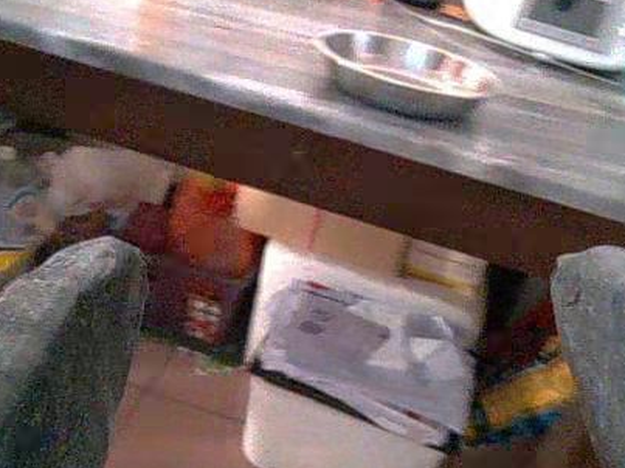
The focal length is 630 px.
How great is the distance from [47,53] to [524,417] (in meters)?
0.840

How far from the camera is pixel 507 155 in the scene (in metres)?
0.471

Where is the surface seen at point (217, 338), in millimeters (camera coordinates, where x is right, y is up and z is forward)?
(-187, -205, 1230)

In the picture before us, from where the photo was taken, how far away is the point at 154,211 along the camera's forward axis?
1178 mm

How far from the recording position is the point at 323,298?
1.047 meters

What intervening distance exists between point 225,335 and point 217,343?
0.92 inches

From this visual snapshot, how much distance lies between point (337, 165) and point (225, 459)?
2.355 ft

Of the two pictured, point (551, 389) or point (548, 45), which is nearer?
point (548, 45)

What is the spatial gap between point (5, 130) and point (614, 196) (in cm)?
107.5

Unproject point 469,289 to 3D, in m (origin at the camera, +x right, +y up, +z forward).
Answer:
(0.272, -0.095, 1.089)

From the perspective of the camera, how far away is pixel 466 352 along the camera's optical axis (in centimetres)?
98.2

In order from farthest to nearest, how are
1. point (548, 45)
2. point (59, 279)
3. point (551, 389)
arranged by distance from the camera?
point (551, 389) > point (548, 45) > point (59, 279)

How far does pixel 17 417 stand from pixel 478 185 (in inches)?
17.49

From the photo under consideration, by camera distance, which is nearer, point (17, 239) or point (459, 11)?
point (459, 11)

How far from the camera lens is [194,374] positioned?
3.932 ft

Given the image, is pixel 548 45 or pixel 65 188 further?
pixel 65 188

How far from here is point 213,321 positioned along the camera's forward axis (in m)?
1.209

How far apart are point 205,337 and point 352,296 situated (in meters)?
0.339

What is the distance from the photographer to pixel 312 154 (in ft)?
1.637

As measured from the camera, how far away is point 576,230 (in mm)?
472

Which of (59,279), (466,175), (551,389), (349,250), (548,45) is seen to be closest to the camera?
(59,279)

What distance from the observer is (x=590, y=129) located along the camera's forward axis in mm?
590

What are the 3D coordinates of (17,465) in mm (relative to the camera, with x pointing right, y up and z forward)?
(-29, -23, 62)
